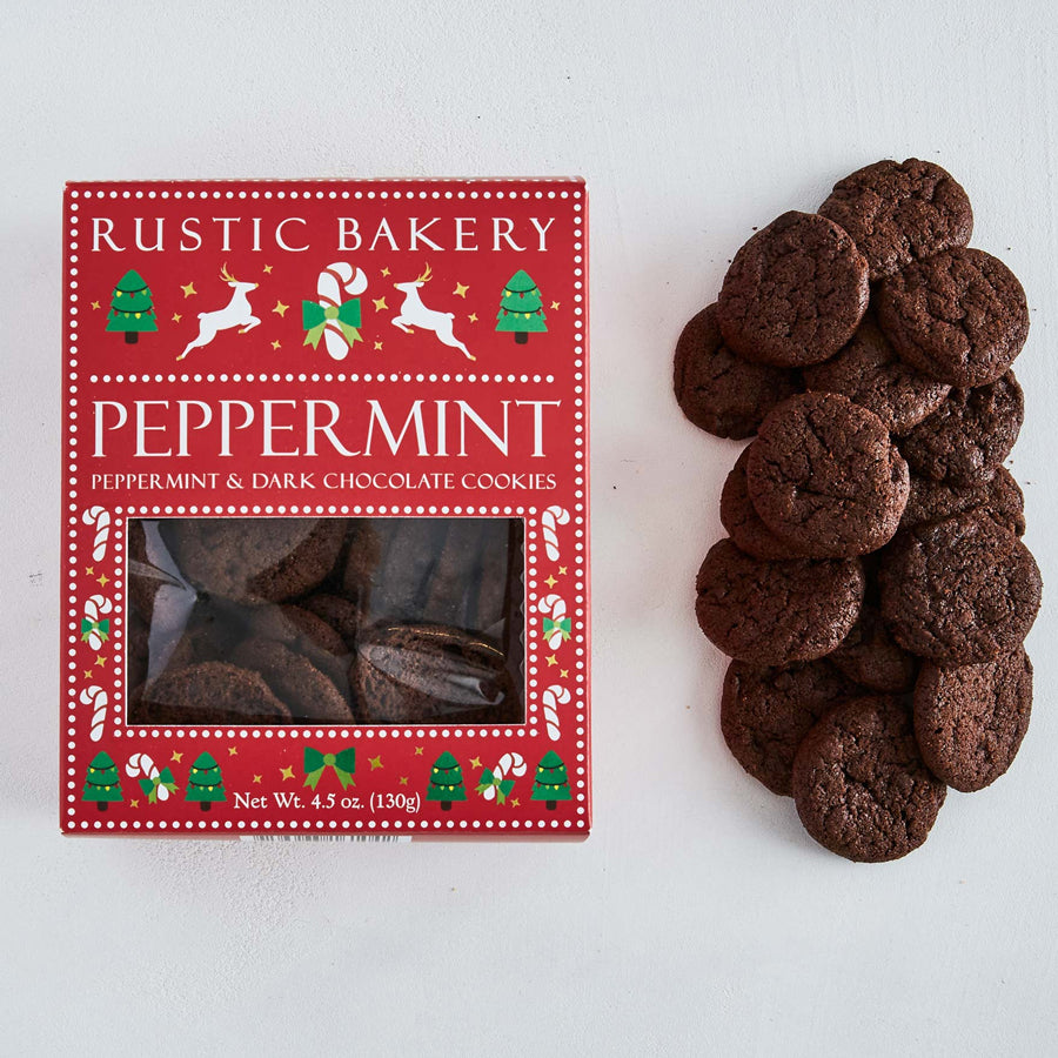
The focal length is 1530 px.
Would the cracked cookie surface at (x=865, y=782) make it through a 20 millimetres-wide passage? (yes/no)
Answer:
no
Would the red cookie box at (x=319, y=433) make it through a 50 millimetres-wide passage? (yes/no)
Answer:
no
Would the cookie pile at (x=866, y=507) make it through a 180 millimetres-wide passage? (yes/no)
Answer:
yes
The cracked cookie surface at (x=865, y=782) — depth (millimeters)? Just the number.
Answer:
389
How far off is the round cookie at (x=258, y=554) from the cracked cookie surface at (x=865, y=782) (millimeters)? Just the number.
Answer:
163
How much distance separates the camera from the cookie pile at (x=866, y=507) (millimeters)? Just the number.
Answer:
367
